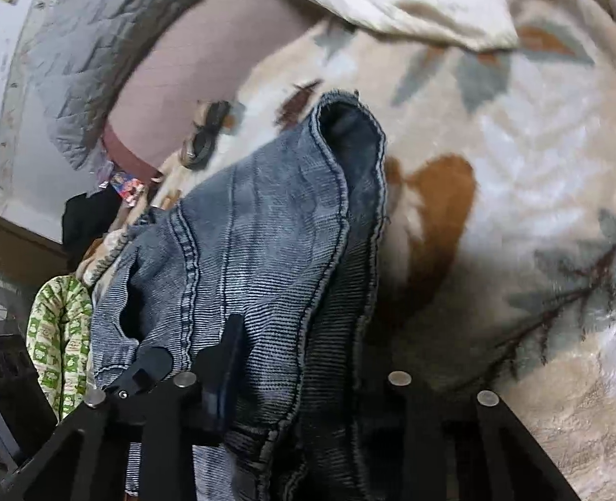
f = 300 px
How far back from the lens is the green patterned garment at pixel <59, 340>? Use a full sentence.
The distance between the lens and the green patterned garment at pixel <59, 340> is 19 inches.
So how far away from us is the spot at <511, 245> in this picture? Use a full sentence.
In camera coordinates, the spot at <511, 245> has a depth of 4 inches.
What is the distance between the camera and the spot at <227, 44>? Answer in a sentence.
The distance between the camera and the spot at <227, 44> comes out to 14 inches.
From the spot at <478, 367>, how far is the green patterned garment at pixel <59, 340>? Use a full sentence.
The estimated distance from the green patterned garment at pixel <59, 340> to the spot at <478, 367> is 29 inches.
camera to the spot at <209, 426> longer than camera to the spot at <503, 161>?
no
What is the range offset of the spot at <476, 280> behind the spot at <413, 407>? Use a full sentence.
Taking the spot at <413, 407> as the reference, the spot at <476, 280> is farther away by 2 inches.
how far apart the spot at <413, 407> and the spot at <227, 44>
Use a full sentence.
From the spot at <413, 407> to the spot at <227, 44> it is 19 inches.
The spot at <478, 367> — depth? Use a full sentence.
The estimated depth of the spot at <478, 367> from the camera is 4 inches.
